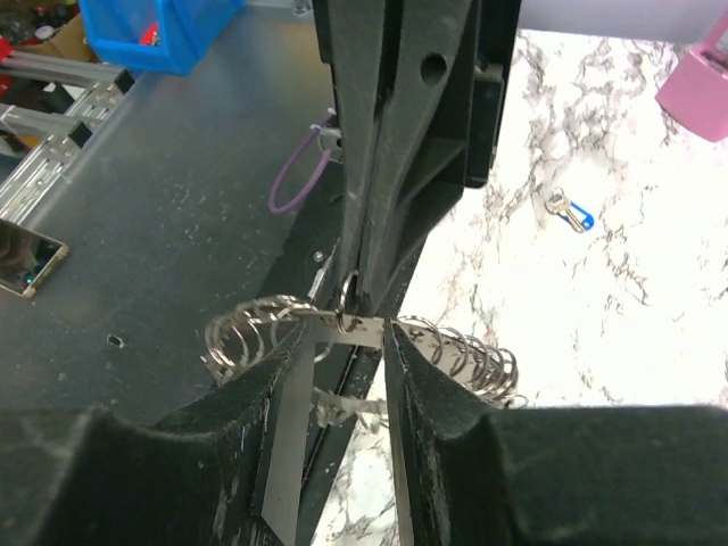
What's the as-the-crow-flies distance from point (524, 373) to point (507, 330)?
1) 4 centimeters
2) 3 centimeters
3) 2 centimeters
1)

Estimate the true distance between point (110, 201) and point (700, 171).
1) 122 centimeters
2) 25 centimeters
3) 42 centimeters
4) 72 centimeters
4)

Estimate depth: point (552, 42).
1) 127 centimeters
2) 61 centimeters
2)

What's the distance from my viewpoint to point (507, 330)?
1) 43 centimeters
2) 64 centimeters
3) 94 centimeters
4) 29 centimeters
1)

